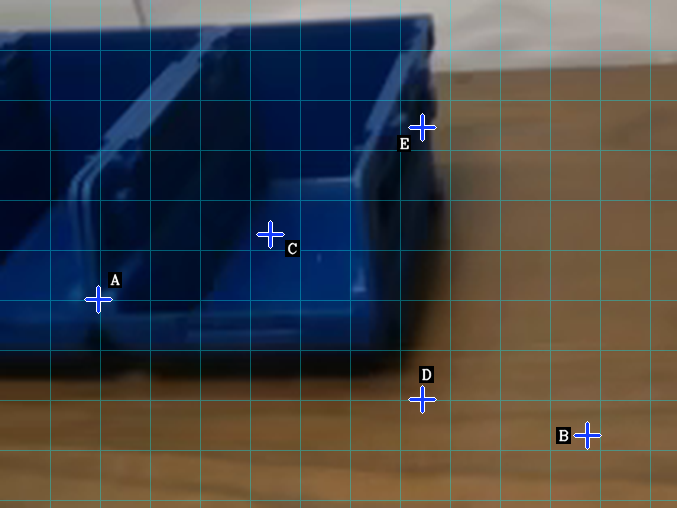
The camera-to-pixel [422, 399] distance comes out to thirty-eight centimetres.
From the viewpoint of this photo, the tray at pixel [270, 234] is forty-nine centimetres away.
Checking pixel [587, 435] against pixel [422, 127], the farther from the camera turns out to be pixel [422, 127].
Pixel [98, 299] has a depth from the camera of thirty-nine centimetres.
